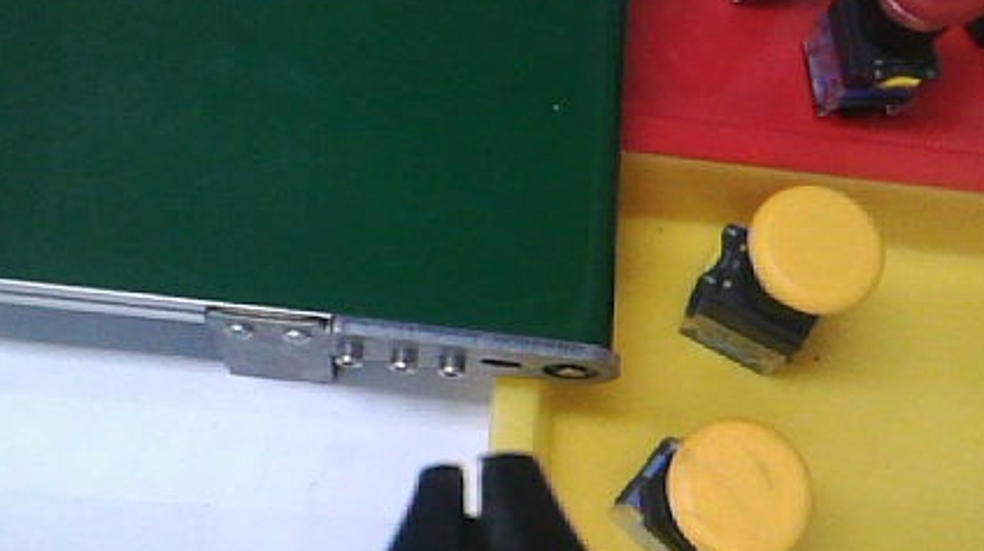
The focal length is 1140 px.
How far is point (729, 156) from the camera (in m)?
0.38
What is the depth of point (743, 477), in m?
0.30
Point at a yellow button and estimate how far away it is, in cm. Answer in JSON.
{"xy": [738, 480], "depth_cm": 29.7}
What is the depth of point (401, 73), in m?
0.33
